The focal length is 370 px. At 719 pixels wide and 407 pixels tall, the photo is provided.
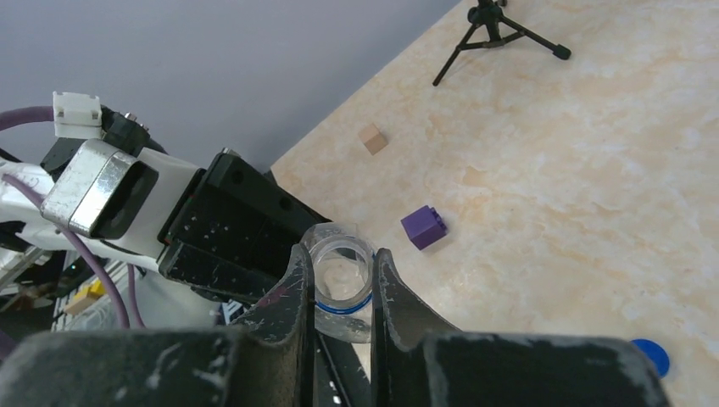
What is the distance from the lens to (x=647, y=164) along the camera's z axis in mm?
367

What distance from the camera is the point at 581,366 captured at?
0.106 feet

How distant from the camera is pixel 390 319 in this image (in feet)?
0.259

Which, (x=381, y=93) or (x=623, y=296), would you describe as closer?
(x=623, y=296)

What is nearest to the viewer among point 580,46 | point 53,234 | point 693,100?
point 693,100

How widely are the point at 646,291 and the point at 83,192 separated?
412 mm

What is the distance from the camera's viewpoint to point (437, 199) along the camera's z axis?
475 millimetres

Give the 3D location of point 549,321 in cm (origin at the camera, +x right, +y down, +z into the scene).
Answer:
(17.9, 10.9, 34.3)

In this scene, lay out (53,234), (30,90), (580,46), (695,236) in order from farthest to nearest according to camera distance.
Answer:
(30,90) > (580,46) > (53,234) > (695,236)

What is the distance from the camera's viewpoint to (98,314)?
741 millimetres

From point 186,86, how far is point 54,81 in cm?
17.6

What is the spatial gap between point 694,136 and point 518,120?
0.175 metres

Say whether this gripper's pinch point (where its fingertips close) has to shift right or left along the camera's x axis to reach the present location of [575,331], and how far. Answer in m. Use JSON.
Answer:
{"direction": "right", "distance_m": 0.199}

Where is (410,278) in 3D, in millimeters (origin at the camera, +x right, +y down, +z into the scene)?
(61, 87, 439)

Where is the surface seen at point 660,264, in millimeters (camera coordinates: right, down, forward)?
(267, 51, 321)

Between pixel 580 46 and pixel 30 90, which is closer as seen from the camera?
pixel 580 46

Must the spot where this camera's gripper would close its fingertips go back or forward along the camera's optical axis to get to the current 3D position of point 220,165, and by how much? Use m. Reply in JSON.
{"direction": "forward", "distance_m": 0.058}

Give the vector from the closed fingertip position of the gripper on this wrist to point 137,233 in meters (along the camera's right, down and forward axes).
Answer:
(-0.117, -0.006, 0.049)

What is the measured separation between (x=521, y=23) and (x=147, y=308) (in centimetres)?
80.6

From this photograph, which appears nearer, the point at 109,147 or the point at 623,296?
the point at 109,147

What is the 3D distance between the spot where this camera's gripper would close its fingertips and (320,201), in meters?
0.442

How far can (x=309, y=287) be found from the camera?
0.329ft

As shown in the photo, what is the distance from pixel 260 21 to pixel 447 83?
323 mm

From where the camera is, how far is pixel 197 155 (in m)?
0.694

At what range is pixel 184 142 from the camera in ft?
2.194

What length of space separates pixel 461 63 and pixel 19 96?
0.659 metres

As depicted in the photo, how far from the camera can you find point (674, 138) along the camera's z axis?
0.366 m
